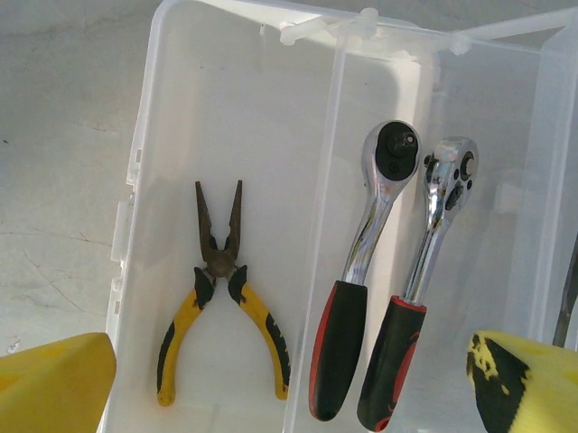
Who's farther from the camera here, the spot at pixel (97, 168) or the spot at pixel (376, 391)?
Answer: Farther: the spot at pixel (97, 168)
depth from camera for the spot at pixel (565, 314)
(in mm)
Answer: Roughly 267 mm.
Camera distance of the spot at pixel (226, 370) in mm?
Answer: The spot at pixel (226, 370) sits about 254 mm away.
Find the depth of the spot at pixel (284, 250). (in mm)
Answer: About 256 mm from the camera.
